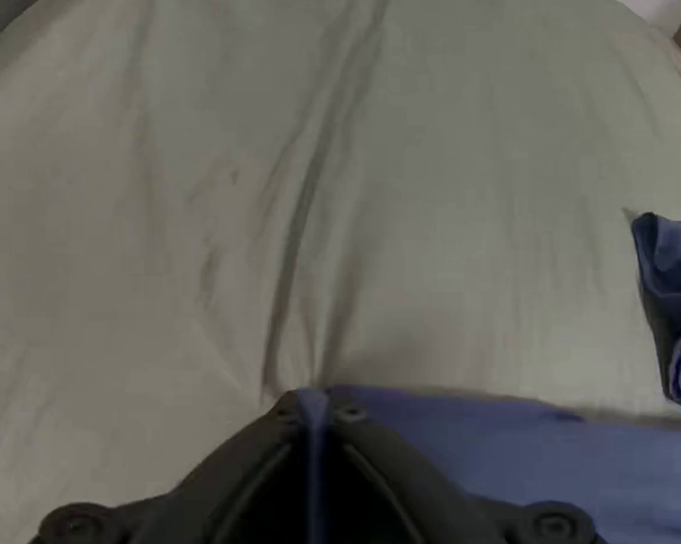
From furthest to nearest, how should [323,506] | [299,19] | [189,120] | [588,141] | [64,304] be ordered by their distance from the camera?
[299,19] > [588,141] > [189,120] > [64,304] > [323,506]

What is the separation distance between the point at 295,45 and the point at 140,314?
183 mm

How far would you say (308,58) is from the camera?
0.177 meters

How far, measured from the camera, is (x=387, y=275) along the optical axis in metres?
0.127

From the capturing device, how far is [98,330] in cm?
10.8

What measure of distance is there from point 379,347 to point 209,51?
206mm

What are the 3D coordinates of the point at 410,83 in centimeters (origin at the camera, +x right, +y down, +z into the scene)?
(4.2, -10.9, 17.4)

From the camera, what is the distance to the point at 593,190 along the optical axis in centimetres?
15.7

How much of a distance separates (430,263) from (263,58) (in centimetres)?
15.7

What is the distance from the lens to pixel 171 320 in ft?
0.372

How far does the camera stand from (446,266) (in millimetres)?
131

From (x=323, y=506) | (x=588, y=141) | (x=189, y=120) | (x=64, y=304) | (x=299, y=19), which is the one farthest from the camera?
(x=299, y=19)

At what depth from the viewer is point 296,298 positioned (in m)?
0.121

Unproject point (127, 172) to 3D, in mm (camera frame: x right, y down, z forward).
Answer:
(-102, -47, 137)

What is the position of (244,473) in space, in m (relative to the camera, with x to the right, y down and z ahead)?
(-0.021, 0.046, 0.066)

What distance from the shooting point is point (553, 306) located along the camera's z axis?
0.419 feet

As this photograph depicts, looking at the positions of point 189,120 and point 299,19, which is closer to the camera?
point 189,120

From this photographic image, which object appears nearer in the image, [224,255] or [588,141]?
[224,255]

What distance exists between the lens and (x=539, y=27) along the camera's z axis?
0.795 feet

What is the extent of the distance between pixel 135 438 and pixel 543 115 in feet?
0.887

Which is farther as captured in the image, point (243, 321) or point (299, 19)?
point (299, 19)

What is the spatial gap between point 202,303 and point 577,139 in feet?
0.760

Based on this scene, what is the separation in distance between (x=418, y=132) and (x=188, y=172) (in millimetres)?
113
